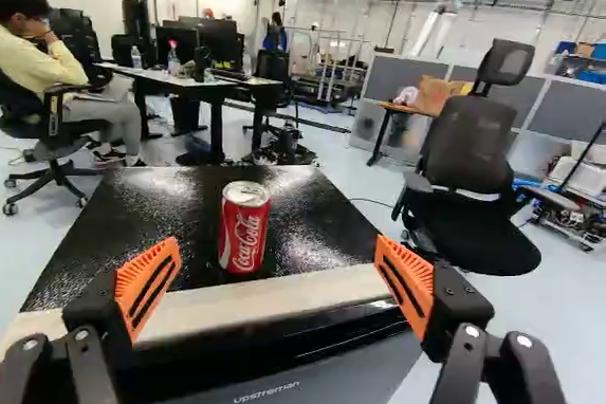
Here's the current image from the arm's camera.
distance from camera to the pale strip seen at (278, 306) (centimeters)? approx. 28.1 centimeters
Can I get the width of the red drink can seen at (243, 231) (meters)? approx. 0.053 meters
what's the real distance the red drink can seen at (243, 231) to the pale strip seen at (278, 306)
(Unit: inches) approx. 3.6 inches
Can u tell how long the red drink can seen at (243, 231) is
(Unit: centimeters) approx. 11.6 centimeters
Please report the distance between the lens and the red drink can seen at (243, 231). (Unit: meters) approx. 0.290 meters
